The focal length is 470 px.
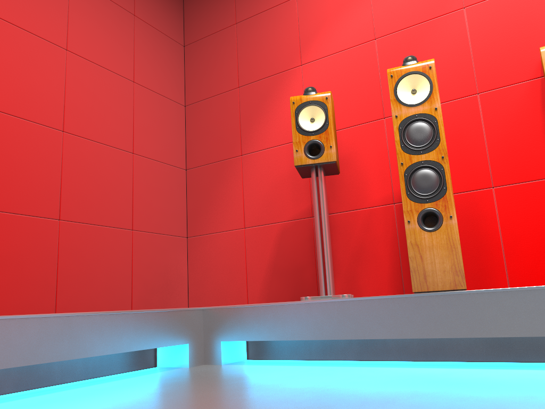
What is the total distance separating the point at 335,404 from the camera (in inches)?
44.0

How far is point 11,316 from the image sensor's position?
1430 millimetres

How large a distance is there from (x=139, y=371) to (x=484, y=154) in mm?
1924

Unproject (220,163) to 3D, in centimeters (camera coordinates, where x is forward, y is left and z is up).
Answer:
(329, 36, 29)

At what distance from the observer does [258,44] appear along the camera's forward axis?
3.27 meters

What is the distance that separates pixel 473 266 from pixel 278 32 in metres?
1.95

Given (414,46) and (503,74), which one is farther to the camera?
(414,46)

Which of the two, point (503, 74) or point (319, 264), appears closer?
point (319, 264)

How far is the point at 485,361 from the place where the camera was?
5.58 ft

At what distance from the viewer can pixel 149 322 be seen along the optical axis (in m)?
1.89

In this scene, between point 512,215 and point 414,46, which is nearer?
point 512,215

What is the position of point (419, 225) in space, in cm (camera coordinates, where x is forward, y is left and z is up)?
(193, -60, -8)

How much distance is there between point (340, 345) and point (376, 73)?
1589 millimetres

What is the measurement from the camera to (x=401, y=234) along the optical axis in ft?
8.31

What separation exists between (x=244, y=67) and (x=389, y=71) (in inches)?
57.0

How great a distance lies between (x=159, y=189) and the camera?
10.5ft

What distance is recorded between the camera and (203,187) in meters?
3.34

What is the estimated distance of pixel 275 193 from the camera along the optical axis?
300 cm

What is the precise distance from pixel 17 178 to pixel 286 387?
69.4 inches

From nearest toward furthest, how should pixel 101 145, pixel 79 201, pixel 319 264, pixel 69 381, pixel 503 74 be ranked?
pixel 69 381, pixel 319 264, pixel 503 74, pixel 79 201, pixel 101 145

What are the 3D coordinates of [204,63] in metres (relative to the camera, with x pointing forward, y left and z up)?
(3.52, 0.51, 1.05)

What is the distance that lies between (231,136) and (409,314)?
197cm

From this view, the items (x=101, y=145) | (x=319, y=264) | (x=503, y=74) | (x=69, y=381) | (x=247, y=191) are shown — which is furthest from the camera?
(x=247, y=191)
